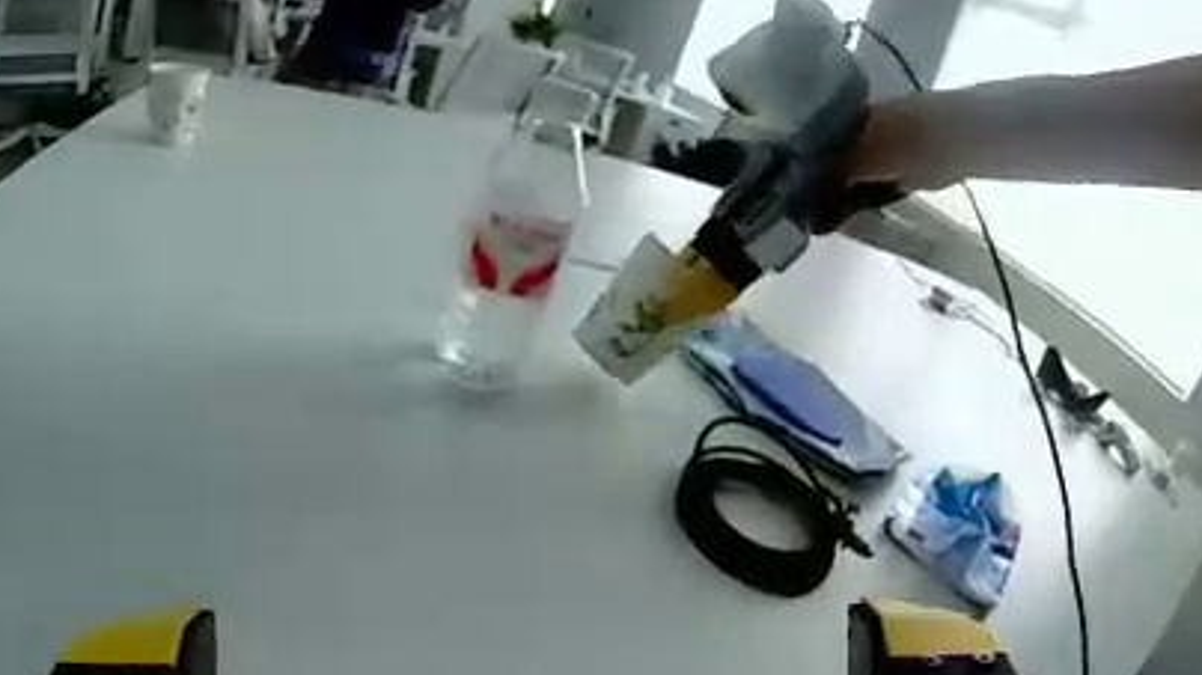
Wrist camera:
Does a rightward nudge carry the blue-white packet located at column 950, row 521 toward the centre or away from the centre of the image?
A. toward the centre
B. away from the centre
B.
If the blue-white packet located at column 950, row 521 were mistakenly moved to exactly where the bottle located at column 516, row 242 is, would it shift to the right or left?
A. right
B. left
B.
